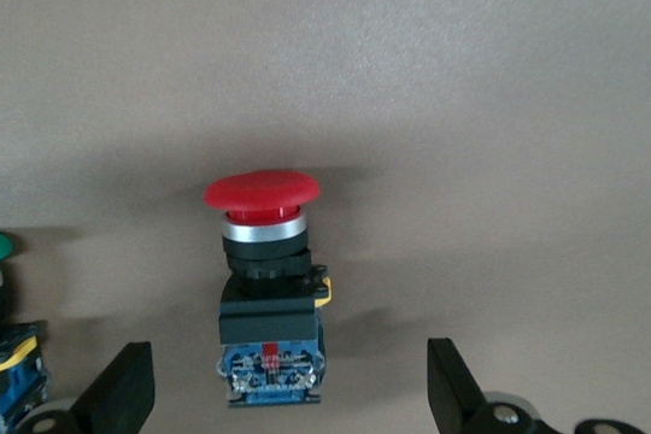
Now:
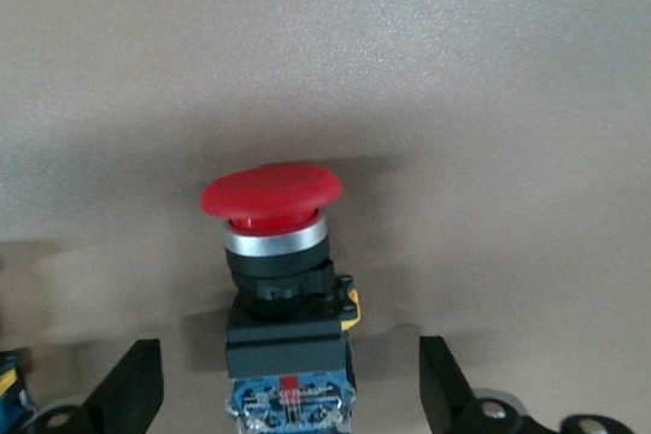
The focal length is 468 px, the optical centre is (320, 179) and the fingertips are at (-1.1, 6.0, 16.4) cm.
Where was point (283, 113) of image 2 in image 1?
[275, 128]
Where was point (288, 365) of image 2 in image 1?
[269, 334]
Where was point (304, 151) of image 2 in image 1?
[290, 160]
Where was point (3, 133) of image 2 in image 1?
[37, 135]
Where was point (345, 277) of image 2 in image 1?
[320, 267]
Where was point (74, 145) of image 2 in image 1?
[97, 147]
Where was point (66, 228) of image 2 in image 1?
[86, 217]
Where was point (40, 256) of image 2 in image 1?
[62, 240]
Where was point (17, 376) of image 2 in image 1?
[36, 343]
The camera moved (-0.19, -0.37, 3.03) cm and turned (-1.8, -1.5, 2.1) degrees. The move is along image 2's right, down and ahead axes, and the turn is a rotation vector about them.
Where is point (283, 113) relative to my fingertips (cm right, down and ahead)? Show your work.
Same point in image 1: (275, 128)
Lens distortion: small
Without the rotation = (275, 128) rotated by (1.8, 1.5, -2.1) degrees = (285, 115)
Disparity in x = 285 - 283 = 2 px, too small to triangulate
Depth by eye: about 14.6 cm
Right of the camera = (x - centre x) * depth / focal length = (283 - 320) * 14.6 / 468 = -1.2 cm
Down from the camera = (y - centre y) * depth / focal length = (113 - 179) * 14.6 / 468 = -2.1 cm
Offset = (right, down, depth) - fingertips = (-1.2, -2.1, 14.6) - (-1.1, 6.0, 16.4) = (-0.1, -8.1, -1.8) cm
Is that point where the fingertips would close? no
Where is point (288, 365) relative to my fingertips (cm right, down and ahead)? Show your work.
Same point in image 1: (269, 334)
Lens distortion: small
Without the rotation = (269, 334) rotated by (1.8, 1.5, -2.1) degrees = (287, 319)
Disparity in y = 319 - 365 = -46 px
Pixels from centre = 319 - 179 = 140 px
Depth = (focal length * move down - pixels from centre * move ahead) / disparity = (468 * (-0.37) - 140 * 3.03) / (-46) = (-173.16 - 424.2) / (-46) = -597.36 / (-46) = 13.0 cm
Right of the camera = (x - centre x) * depth / focal length = (288 - 320) * 13.0 / 468 = -0.9 cm
Down from the camera = (y - centre y) * depth / focal length = (365 - 179) * 13.0 / 468 = 5.2 cm
Offset = (right, down, depth) - fingertips = (-0.9, 5.2, 13.0) - (-1.1, 6.0, 16.4) = (0.2, -0.8, -3.4) cm
Is that point where the fingertips would close? maybe
